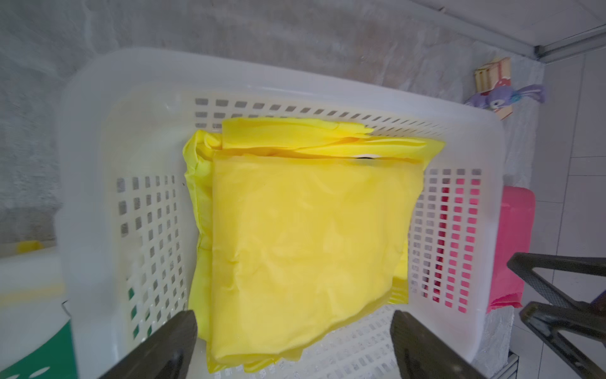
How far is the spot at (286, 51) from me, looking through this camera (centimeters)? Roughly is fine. 22 cm
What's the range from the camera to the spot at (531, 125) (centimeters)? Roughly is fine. 48 cm
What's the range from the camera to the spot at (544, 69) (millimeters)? 478 mm
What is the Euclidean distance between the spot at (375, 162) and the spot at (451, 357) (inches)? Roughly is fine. 7 in
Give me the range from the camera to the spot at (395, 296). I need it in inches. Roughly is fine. 12 in
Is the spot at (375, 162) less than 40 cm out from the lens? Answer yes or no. Yes
